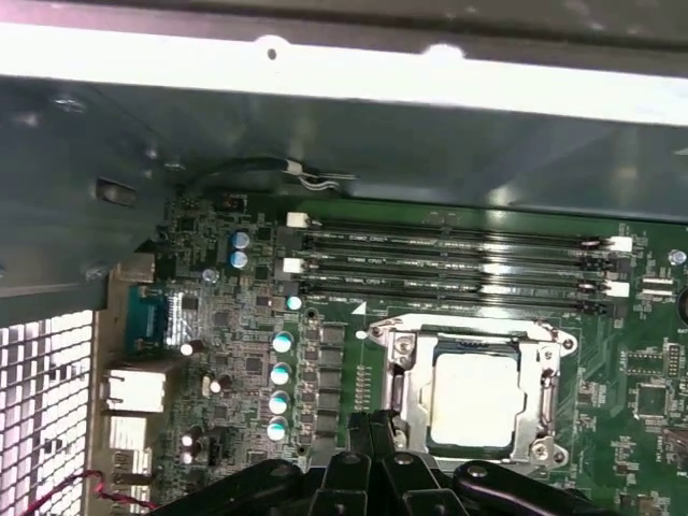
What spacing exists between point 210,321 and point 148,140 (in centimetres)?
10.4

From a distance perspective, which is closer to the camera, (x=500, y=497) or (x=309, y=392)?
(x=500, y=497)

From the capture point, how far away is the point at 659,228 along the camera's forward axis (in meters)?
0.211

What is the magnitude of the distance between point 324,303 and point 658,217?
0.547ft

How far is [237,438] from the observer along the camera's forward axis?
0.679ft

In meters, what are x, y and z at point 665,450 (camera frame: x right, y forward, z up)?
(0.162, 0.211, -0.094)

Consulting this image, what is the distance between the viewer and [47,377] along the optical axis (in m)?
0.143

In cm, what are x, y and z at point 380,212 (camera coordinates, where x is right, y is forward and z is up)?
(1.8, 20.7, 2.5)

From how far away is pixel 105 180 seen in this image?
119mm

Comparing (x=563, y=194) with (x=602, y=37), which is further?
(x=563, y=194)

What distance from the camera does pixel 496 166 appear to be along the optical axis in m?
0.137

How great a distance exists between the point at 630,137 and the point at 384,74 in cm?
7.4

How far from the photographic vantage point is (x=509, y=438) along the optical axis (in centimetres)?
20.2

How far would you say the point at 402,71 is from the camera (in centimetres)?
5.7

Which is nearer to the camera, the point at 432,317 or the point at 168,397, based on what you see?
the point at 168,397

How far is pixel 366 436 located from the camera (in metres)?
0.126

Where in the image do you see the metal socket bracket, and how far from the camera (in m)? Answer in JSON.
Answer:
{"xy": [401, 349], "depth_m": 0.202}

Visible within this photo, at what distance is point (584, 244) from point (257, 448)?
0.616ft
